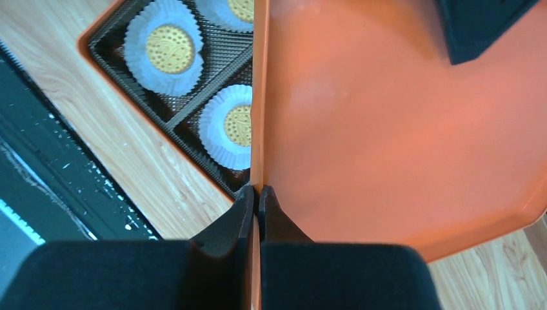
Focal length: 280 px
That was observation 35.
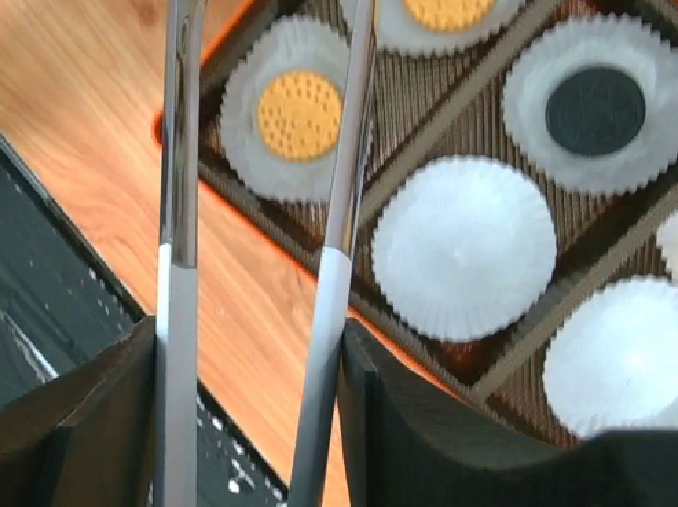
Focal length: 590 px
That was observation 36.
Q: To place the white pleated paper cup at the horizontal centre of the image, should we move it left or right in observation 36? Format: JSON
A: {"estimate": "left"}
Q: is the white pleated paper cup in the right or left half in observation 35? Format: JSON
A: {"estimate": "left"}
